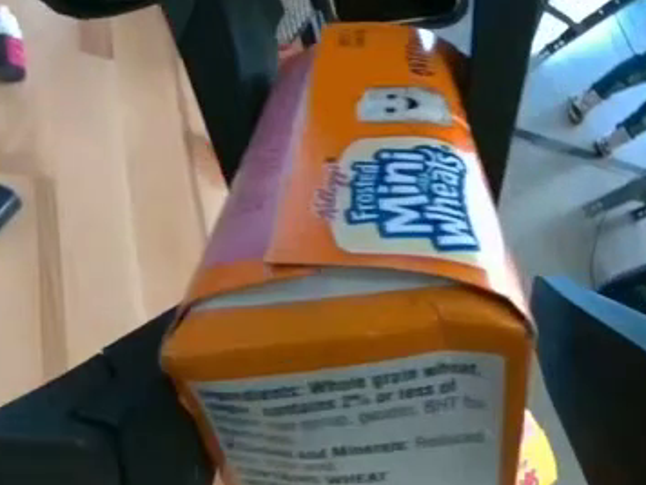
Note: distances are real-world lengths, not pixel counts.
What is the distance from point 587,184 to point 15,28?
10.058 ft

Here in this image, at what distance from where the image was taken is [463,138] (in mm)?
89

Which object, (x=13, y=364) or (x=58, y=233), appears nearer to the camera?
(x=13, y=364)

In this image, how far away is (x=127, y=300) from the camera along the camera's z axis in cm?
34.7

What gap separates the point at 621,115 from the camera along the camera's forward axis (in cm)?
347.3

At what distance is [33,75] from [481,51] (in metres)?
0.34

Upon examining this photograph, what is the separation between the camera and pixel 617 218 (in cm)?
304.6

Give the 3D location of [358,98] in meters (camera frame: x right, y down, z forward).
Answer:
(0.006, -0.023, 0.095)

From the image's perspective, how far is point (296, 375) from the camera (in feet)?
0.23

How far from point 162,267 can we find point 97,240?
42 millimetres

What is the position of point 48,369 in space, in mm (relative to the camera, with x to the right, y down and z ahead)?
(-139, 64, 307)

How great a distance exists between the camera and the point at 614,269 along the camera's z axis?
2.77 m

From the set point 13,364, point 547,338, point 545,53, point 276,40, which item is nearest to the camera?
point 547,338

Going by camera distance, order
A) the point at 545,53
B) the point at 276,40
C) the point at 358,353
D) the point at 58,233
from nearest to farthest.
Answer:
the point at 358,353
the point at 276,40
the point at 58,233
the point at 545,53

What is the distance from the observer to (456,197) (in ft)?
0.25

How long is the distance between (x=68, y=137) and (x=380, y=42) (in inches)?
11.97

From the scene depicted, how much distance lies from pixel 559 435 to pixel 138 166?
2.03 meters

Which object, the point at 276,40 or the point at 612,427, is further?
the point at 276,40

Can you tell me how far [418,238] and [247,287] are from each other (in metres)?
0.02

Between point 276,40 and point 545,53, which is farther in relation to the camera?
point 545,53

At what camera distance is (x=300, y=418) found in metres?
0.07

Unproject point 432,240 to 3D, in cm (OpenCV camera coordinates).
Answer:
(1.3, 0.0, 7.0)

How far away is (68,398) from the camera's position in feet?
0.21
